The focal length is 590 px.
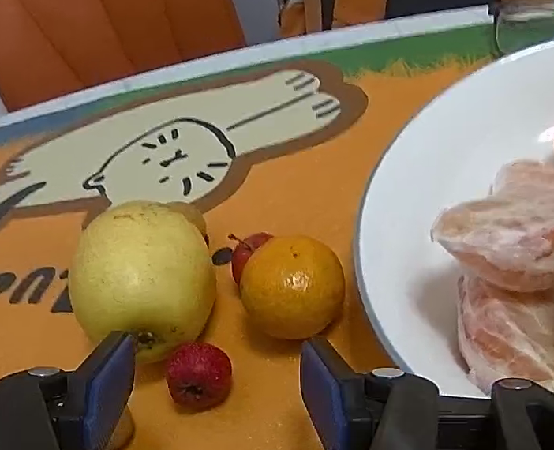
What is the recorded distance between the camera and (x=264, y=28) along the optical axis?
3.538ft

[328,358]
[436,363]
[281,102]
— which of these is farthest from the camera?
[281,102]

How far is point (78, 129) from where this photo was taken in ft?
1.613

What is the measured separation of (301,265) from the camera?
0.690ft

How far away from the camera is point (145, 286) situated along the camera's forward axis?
0.692 ft

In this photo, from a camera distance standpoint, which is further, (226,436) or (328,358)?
(226,436)

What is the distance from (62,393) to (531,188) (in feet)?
0.552

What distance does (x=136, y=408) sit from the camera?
0.747ft

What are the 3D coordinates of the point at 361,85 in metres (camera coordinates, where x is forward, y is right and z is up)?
(0.362, 0.054, 0.087)

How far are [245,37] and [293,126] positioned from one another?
798 mm

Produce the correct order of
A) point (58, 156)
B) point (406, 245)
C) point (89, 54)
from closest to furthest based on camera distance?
point (406, 245) → point (58, 156) → point (89, 54)

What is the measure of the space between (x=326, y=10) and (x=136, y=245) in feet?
1.646

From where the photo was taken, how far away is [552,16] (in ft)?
1.033

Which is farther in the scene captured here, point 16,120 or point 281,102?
point 16,120

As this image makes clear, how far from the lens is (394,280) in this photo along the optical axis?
0.612 feet

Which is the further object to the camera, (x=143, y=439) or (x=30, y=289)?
(x=30, y=289)

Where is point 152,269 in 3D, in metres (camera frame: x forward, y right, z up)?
(0.215, -0.046, -0.017)

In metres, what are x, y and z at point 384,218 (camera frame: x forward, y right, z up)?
(0.208, 0.038, 0.002)

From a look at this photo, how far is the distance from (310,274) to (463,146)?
8.5cm

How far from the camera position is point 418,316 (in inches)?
6.89

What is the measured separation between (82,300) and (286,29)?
570mm

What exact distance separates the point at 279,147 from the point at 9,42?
854mm

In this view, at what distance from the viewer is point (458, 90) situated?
24.1 centimetres
